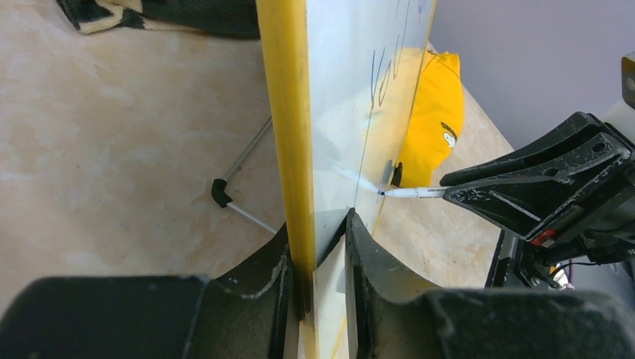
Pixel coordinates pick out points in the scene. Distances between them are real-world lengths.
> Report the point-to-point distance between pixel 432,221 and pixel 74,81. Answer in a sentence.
The distance separating pixel 432,221 and pixel 74,81 is roughly 40.9 cm.
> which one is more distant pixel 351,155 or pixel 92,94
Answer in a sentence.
In terms of distance to the camera, between pixel 351,155 and pixel 92,94 the larger belongs to pixel 92,94.
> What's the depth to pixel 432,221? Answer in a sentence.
From where the picture was taken, pixel 432,221 is about 43.4 cm away.
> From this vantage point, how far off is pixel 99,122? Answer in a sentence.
Along the camera's viewing axis, pixel 99,122 is 24.7 cm out.
